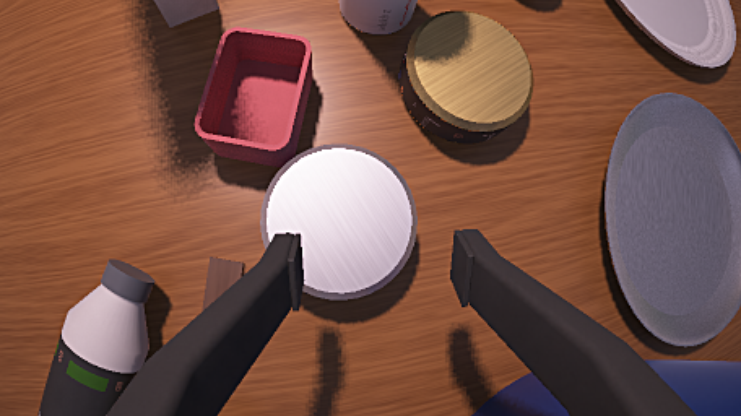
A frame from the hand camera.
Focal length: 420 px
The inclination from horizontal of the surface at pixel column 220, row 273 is 0°.
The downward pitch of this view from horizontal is 80°.
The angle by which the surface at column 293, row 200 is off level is 0°.
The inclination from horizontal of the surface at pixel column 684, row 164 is 0°.
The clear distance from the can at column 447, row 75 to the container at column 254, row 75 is 5.7 centimeters.
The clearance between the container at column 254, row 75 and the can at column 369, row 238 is 0.6 centimeters.
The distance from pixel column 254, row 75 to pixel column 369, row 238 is 13.3 centimeters.
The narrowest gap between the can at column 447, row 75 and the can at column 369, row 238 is 4.0 centimeters.
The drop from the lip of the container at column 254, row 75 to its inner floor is 3.7 centimeters.
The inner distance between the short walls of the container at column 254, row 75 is 6.5 centimeters.
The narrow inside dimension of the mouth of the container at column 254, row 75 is 4.9 centimeters.
